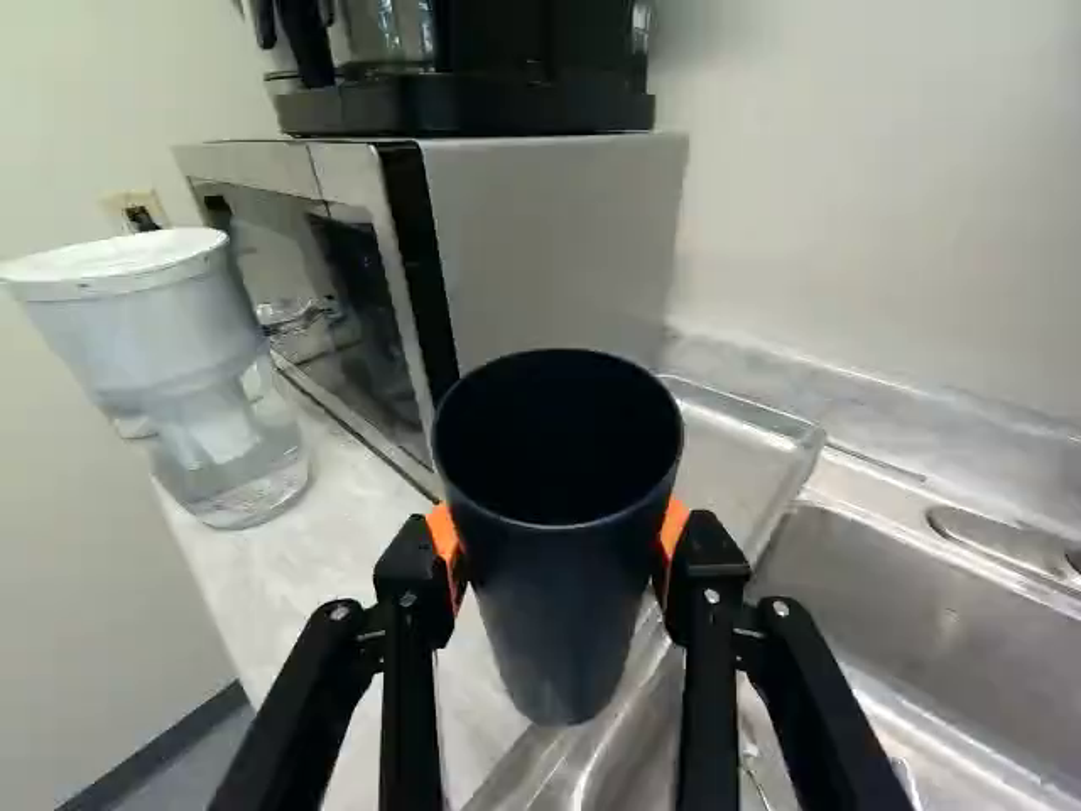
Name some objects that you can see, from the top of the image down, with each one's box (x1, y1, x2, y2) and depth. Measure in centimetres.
1. silver microwave: [174, 132, 687, 493], 27.5 cm
2. electrical outlet: [101, 189, 169, 233], 54.9 cm
3. clear plastic tray: [660, 375, 826, 563], 48.6 cm
4. stainless steel sink: [468, 454, 1081, 811], 38.4 cm

